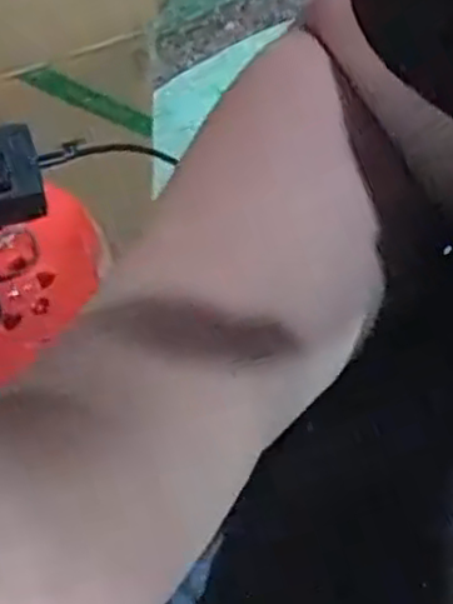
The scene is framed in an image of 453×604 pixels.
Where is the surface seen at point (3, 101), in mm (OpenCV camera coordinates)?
(-212, -189, 823)

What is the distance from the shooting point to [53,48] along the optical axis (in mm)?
1113

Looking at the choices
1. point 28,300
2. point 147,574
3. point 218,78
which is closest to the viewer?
point 147,574

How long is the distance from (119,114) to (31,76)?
0.122m

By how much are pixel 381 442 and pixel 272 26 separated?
4.222 feet

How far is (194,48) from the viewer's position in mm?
1467

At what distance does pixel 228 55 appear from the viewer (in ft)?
4.627

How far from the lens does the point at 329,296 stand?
11.63 inches

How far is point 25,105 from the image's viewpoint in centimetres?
83.7

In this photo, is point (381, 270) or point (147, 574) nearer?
point (147, 574)

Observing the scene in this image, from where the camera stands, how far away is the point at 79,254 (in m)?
0.680

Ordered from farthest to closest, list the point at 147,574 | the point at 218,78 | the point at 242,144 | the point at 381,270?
1. the point at 218,78
2. the point at 242,144
3. the point at 381,270
4. the point at 147,574

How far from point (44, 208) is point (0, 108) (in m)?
0.210

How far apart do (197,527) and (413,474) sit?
0.425 ft

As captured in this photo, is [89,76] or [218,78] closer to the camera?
[89,76]

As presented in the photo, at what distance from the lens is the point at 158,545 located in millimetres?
188

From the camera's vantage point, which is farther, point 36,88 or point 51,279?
point 36,88

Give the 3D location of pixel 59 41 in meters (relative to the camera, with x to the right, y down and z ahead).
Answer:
(-0.212, -0.327, 1.112)

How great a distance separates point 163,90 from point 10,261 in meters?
0.743

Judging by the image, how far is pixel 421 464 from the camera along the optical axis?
12.32 inches

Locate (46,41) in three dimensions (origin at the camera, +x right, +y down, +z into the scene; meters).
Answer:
(-0.224, -0.323, 1.095)

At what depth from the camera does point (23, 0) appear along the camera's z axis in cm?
100.3
